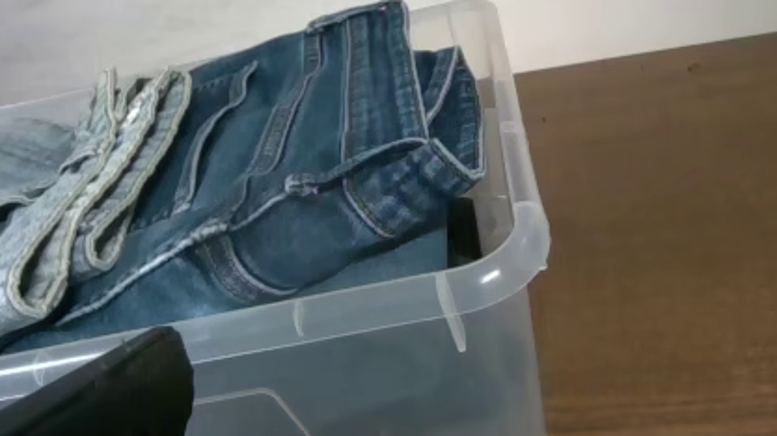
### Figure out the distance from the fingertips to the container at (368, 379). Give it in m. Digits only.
0.143

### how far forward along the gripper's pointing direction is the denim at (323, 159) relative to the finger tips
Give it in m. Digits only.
0.162

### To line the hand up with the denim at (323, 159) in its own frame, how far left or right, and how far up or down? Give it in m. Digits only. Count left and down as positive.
(0.068, 0.046)

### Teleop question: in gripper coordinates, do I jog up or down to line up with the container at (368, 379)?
down

